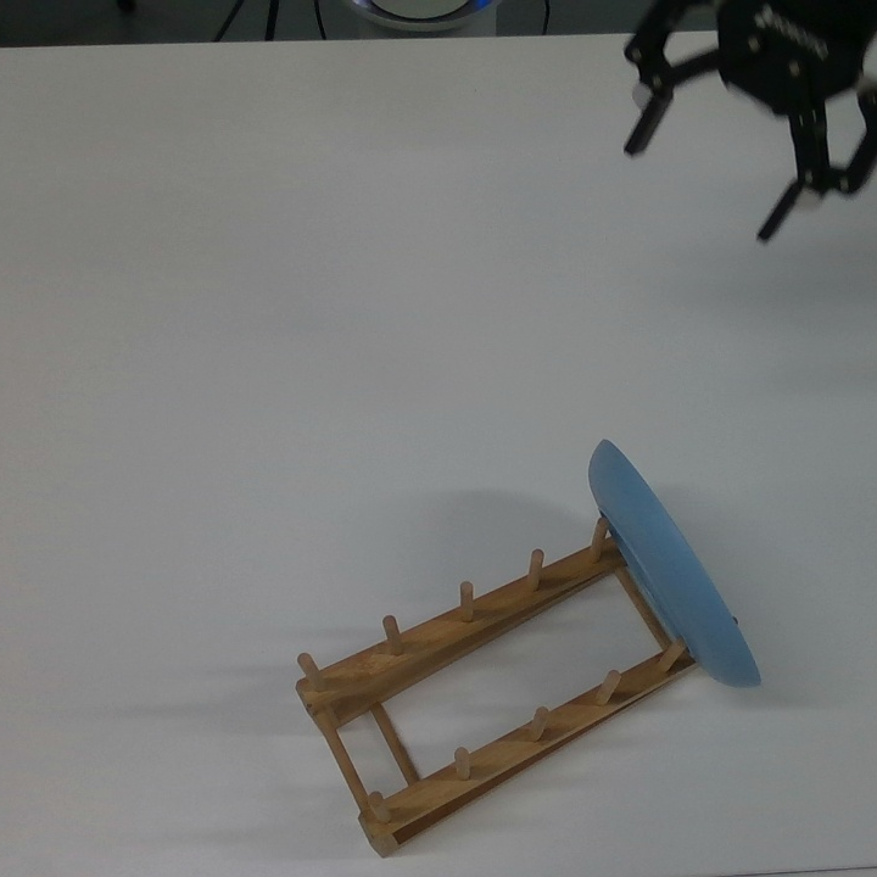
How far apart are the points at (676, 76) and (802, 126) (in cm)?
7.6
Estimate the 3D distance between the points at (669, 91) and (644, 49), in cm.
2.8
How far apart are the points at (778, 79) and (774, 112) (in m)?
0.02
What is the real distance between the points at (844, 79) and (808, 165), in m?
0.05
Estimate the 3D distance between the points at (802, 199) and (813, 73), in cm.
6.5
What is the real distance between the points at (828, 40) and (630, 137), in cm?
11.8
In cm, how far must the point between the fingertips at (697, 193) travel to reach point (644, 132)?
4.6
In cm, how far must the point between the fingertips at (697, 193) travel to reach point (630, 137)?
5.0
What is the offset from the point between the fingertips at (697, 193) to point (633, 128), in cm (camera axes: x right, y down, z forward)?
-3.7, -3.5, -0.7
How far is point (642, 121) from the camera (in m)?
0.61
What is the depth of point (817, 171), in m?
0.58
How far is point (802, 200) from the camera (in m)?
0.59
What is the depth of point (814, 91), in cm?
56.8
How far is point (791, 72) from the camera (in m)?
0.56
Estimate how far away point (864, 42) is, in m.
0.55
